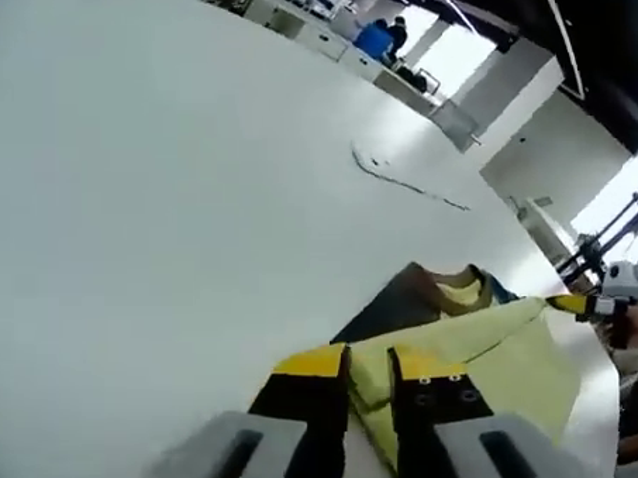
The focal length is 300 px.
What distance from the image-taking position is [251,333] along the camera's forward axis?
149 mm

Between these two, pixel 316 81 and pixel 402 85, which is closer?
pixel 316 81

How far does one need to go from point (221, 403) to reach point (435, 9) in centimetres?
703.6

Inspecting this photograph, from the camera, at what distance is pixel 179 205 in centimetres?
17.6

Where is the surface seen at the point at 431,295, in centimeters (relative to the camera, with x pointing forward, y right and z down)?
(24.2, 9.6, 5.0)

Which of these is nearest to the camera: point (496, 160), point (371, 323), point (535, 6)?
point (371, 323)

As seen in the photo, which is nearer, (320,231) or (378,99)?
(320,231)

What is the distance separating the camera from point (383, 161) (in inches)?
16.92

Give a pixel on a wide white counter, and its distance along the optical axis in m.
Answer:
(140, 172), 0.171 m

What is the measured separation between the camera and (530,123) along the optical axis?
3838 mm

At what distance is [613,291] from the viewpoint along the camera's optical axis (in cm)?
27.7

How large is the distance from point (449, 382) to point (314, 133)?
33.9cm

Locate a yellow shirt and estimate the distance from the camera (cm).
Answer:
(493, 356), 22.7 cm

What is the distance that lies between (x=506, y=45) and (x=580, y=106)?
1725mm

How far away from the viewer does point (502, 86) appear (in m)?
3.27

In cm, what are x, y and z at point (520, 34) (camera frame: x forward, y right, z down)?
(301.7, 304.0, -323.2)

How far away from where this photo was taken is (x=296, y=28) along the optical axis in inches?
69.86

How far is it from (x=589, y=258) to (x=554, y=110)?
181.72 inches

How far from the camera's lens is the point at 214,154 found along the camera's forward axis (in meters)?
0.23
